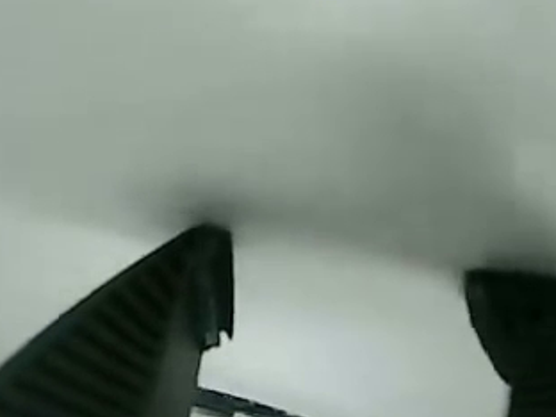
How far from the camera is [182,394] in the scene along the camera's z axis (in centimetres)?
11.5

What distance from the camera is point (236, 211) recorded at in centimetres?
12.3

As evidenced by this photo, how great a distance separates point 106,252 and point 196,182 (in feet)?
0.131

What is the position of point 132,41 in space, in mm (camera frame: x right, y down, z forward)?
(-16, -19, 89)

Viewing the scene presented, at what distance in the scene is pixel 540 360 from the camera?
0.099 meters

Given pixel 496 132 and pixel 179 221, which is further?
pixel 179 221

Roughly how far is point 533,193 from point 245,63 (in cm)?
4.1

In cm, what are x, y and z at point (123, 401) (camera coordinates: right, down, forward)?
(-1.8, 2.2, 9.6)

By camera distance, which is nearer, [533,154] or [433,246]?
[533,154]

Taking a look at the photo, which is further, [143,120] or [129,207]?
[129,207]

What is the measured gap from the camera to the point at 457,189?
0.105 meters

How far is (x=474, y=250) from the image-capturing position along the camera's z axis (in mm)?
119

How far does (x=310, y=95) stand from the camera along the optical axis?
9.2cm

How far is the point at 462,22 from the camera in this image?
0.249ft

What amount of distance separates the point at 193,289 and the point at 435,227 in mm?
35

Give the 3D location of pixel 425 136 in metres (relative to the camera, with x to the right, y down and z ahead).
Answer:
(0.017, -0.008, 0.095)

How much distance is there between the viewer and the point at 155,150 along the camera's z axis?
111 mm

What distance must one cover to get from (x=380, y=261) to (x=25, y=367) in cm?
5.8

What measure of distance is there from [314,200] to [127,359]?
0.110 ft

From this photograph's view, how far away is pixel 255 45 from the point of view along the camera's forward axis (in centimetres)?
8.5

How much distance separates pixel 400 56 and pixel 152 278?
0.050 metres
